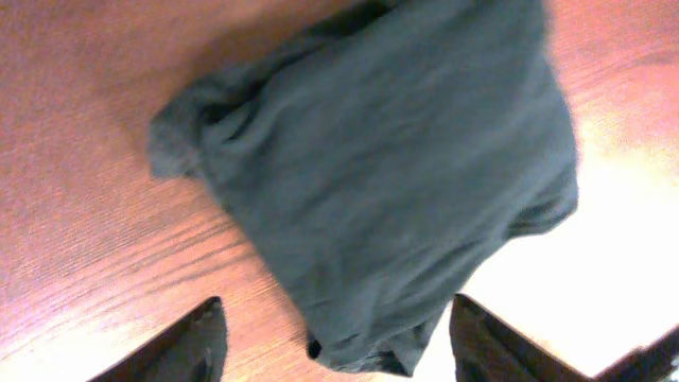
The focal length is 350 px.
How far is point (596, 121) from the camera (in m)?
0.27
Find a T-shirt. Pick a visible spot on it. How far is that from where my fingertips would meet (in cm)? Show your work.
Where the fingertips would meet: at (337, 313), depth ≈ 9.5 cm
T-shirt: at (383, 181), depth ≈ 18.7 cm
Ahead = object depth − fingertip depth = 18.7 − 9.5 = 9.2 cm
Right of the fingertips ≈ 2.4 cm
Down from the fingertips ≈ -3.9 cm
Straight-line distance = √(ahead² + right² + down²) = √(9.2² + 2.4² + (-3.9)²) = 10.3 cm
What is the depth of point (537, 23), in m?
0.19
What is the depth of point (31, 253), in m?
0.17
